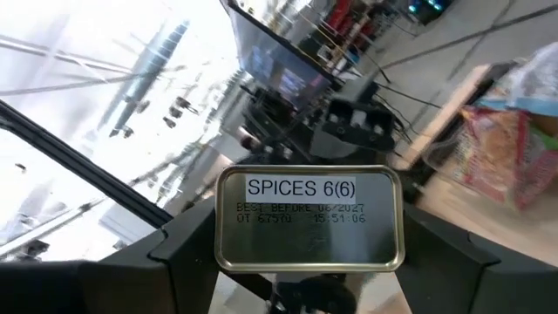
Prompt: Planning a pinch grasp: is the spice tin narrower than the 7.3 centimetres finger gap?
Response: Yes

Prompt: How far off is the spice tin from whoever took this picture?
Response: About 8.7 centimetres

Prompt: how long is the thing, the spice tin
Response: About 5.7 centimetres

